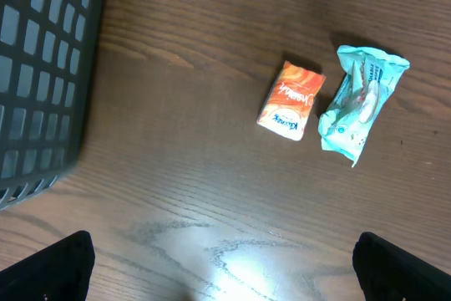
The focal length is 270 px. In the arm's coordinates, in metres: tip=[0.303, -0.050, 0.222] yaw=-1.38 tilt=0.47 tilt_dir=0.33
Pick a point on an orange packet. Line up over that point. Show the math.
Orange packet: pixel (284, 115)
Going straight down, the gripper lands at: (235, 180)
Gap right in the picture ≈ 0.052 m
Gap up in the picture ≈ 0.073 m
Picture right, in the arm's axes = (cos(yaw), sin(yaw)) = (cos(-1.38), sin(-1.38)) = (0.190, -0.982)
Picture up, in the arm's axes = (-sin(yaw), cos(yaw)) = (0.982, 0.190)
Move = gap right * picture right + gap up * picture up = 0.052 * (0.190, -0.982) + 0.073 * (0.982, 0.190) = (0.082, -0.037) m
Goal = tip + move = (0.303, -0.050) + (0.082, -0.037) = (0.385, -0.087) m
Distance to move = sqrt(0.082^2 + (-0.037)^2) = 0.090 m
Already lined up (within 0.02 m)? 0.090 >= 0.02, so no
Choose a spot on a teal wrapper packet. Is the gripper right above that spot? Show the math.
Teal wrapper packet: pixel (375, 68)
Going straight down, the gripper lands at: (235, 180)
Gap right in the picture ≈ 0.141 m
Gap up in the picture ≈ 0.119 m
Picture right, in the arm's axes = (cos(yaw), sin(yaw)) = (cos(-1.38), sin(-1.38)) = (0.190, -0.982)
Picture up, in the arm's axes = (-sin(yaw), cos(yaw)) = (0.982, 0.190)
Move = gap right * picture right + gap up * picture up = 0.141 * (0.190, -0.982) + 0.119 * (0.982, 0.190) = (0.144, -0.116) m
Goal = tip + move = (0.303, -0.050) + (0.144, -0.116) = (0.447, -0.166) m
Distance to move = sqrt(0.144^2 + (-0.116)^2) = 0.185 m
Lined up (within 0.02 m)? 0.185 >= 0.02, so no
